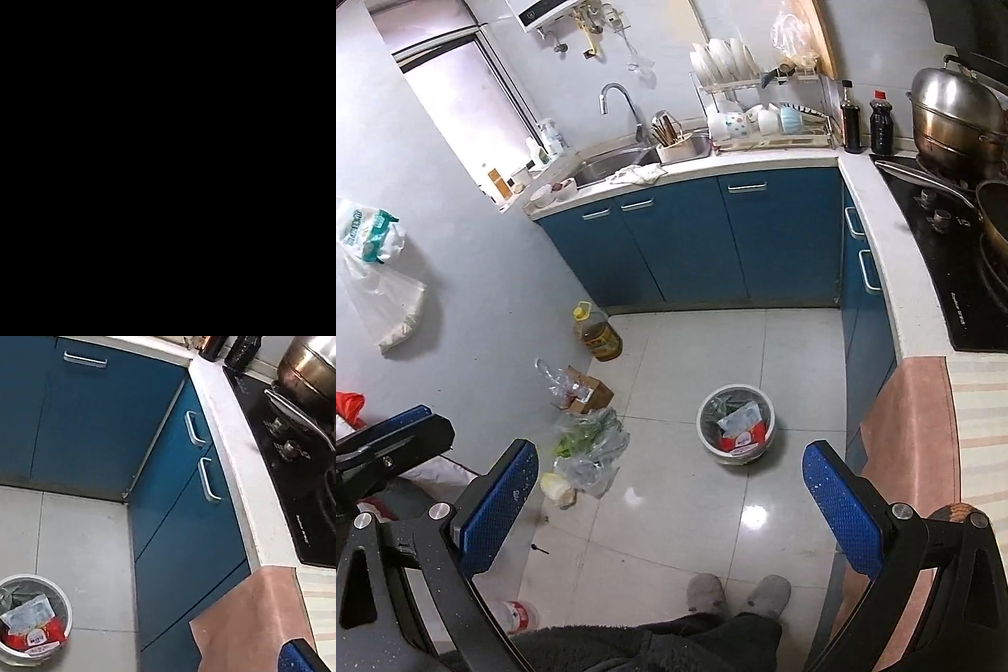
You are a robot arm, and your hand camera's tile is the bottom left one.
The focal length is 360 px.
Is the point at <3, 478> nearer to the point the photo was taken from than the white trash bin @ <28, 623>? No.
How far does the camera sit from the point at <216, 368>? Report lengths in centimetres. 108.1 cm.
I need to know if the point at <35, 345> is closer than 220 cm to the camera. Yes.
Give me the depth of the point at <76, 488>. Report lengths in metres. 1.468 m.
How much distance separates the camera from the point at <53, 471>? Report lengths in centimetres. 136.5 cm.
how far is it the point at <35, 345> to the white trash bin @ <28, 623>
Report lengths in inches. 32.1 in.
